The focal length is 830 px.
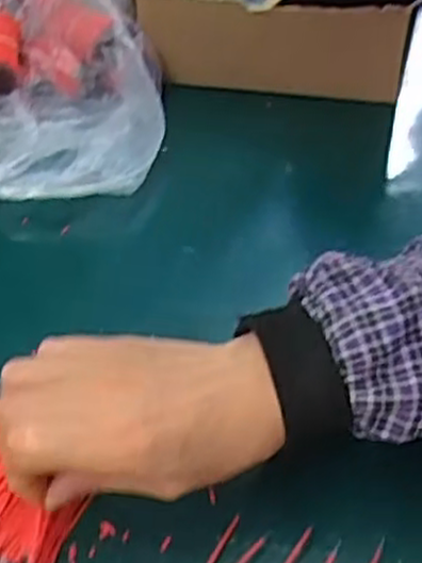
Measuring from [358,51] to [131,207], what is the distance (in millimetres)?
225

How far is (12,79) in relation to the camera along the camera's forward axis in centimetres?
64.1

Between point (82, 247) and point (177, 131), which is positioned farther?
point (177, 131)

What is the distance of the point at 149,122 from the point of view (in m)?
0.630

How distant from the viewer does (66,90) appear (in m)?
0.671

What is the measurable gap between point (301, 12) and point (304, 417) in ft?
1.155

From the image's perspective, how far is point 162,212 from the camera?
57.1 centimetres

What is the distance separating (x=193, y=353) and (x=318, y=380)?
5.9cm

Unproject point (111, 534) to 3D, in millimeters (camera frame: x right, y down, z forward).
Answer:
(-47, 120, 383)

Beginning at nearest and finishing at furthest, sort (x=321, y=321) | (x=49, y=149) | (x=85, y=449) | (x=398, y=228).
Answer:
(x=85, y=449)
(x=321, y=321)
(x=398, y=228)
(x=49, y=149)

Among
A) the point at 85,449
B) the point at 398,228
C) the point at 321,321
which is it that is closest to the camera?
the point at 85,449

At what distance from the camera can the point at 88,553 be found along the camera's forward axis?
14.82 inches

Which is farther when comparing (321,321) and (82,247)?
(82,247)

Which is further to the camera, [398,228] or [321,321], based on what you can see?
[398,228]

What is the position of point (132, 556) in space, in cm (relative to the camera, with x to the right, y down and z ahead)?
(-3.7, 12.8, 37.7)

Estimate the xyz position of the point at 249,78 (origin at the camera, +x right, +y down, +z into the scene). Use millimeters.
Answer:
(30, -165, 687)

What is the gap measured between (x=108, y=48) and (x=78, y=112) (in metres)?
0.055

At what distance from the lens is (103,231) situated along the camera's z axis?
0.571m

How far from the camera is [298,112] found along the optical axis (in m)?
0.671

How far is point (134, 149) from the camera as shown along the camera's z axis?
0.614 metres

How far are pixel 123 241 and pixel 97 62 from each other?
16.7cm

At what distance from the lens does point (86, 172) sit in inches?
22.62

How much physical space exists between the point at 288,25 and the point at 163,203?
17.8 centimetres
